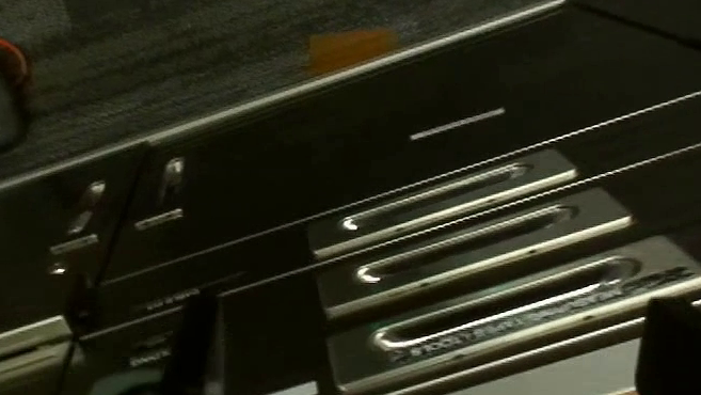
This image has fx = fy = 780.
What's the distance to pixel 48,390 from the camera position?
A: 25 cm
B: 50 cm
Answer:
B
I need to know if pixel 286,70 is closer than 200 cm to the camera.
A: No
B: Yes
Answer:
B
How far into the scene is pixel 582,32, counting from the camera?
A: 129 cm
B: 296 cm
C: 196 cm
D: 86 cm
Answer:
D
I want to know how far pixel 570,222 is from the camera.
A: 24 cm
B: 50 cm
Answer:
B
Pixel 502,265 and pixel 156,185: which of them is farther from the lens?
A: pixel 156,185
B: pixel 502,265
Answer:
A
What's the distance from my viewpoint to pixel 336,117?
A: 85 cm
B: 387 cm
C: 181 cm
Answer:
A
